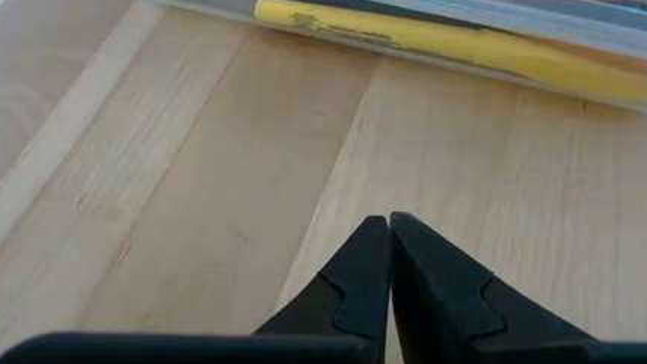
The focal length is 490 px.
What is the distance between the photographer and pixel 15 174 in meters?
0.147

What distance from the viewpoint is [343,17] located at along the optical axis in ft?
0.500

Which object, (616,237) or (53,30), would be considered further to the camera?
(53,30)

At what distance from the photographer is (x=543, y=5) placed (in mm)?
115

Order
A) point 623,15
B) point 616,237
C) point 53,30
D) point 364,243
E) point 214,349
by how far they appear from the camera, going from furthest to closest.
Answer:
point 53,30, point 616,237, point 623,15, point 364,243, point 214,349

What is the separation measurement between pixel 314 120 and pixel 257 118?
18 millimetres

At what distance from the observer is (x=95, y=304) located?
0.132 metres

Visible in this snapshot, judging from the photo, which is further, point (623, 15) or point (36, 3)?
point (36, 3)

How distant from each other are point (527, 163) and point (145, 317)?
0.381 feet

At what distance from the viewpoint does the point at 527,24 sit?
118 millimetres

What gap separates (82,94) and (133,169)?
0.114 feet

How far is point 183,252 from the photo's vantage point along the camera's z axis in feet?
0.449

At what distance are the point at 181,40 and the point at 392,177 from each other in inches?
3.42

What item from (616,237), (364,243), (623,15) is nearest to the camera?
(364,243)

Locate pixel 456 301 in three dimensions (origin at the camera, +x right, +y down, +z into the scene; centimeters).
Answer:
(1.8, 1.6, 6.7)

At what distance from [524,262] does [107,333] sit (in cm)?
11.2

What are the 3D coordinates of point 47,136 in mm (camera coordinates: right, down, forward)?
(-86, -14, 152)

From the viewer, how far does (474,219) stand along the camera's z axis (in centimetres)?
13.9

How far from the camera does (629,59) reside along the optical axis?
0.133 meters

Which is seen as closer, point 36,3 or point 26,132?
point 26,132

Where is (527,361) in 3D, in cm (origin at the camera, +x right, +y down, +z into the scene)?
(1.8, 1.6, 4.3)

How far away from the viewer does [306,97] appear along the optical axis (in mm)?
156

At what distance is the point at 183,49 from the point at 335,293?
0.403 feet
